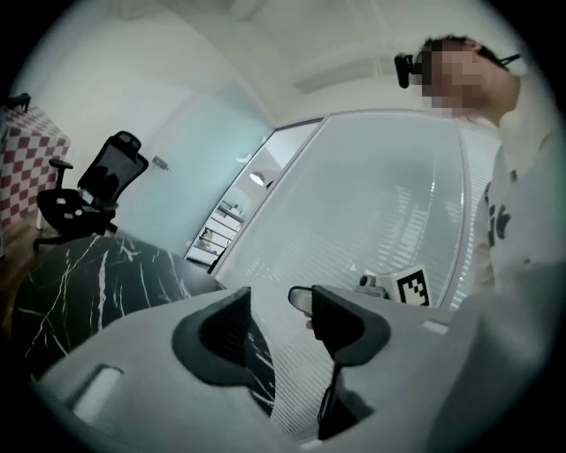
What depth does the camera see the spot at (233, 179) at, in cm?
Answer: 173.9 cm
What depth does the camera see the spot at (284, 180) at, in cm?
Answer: 101.8 cm
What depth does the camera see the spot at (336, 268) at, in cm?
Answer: 53.8 cm
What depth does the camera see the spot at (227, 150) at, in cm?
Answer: 154.7 cm
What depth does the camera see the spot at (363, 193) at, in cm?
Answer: 61.8 cm
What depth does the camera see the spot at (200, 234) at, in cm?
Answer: 165.8 cm
